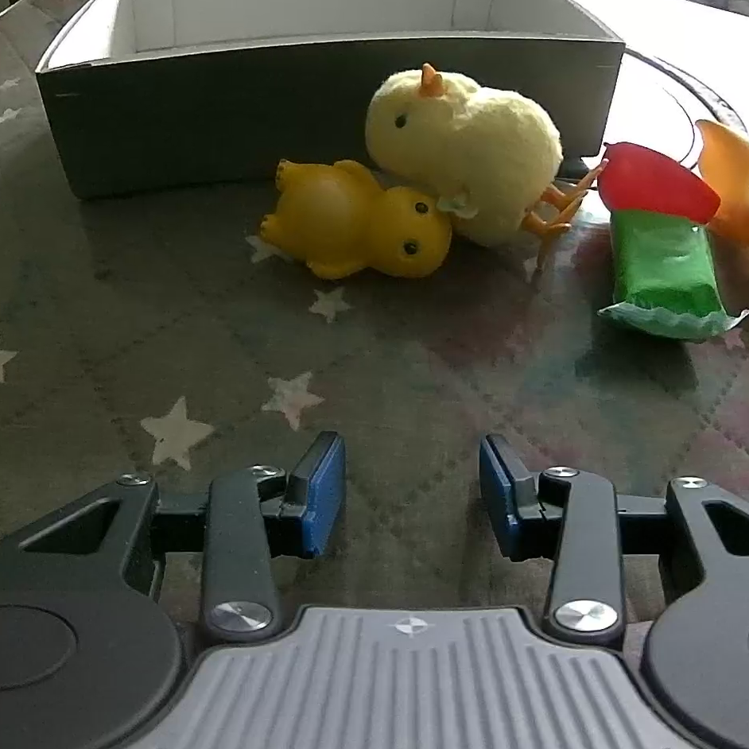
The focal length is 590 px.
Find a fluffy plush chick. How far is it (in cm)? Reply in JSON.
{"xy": [465, 150], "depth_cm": 19.5}
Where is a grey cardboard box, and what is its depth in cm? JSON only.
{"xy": [328, 126], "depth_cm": 25.8}
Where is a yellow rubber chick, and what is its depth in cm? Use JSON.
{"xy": [359, 229], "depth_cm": 20.8}
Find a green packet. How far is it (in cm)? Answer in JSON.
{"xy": [664, 269], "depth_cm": 20.6}
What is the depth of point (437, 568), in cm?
15.0
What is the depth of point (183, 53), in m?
0.213
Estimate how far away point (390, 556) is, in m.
0.152
